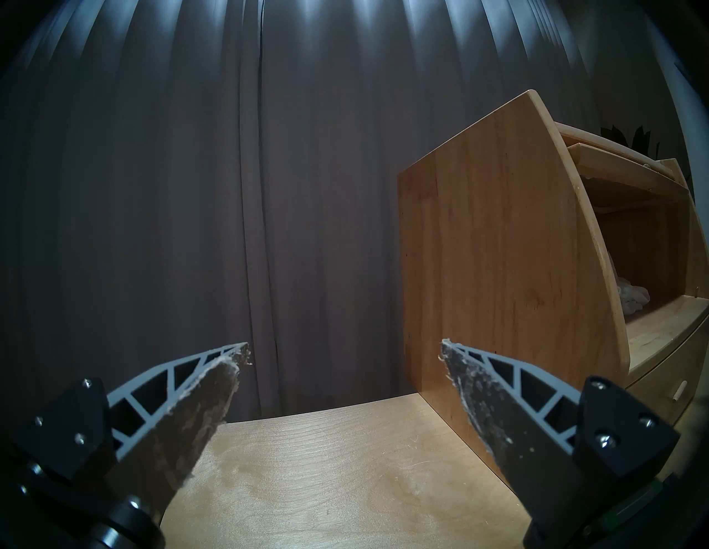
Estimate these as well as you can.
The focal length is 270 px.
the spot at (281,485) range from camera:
10.7 inches
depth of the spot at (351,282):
39.5 inches
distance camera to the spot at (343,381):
40.0 inches
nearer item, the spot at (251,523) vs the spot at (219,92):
the spot at (251,523)
